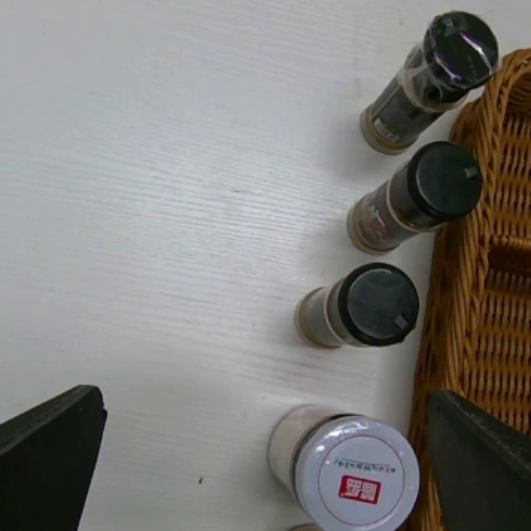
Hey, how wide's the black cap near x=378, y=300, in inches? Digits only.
1.5
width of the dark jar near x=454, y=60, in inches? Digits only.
1.4
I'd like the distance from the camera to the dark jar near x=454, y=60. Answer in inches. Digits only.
11.5
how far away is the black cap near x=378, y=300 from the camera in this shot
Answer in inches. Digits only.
11.0
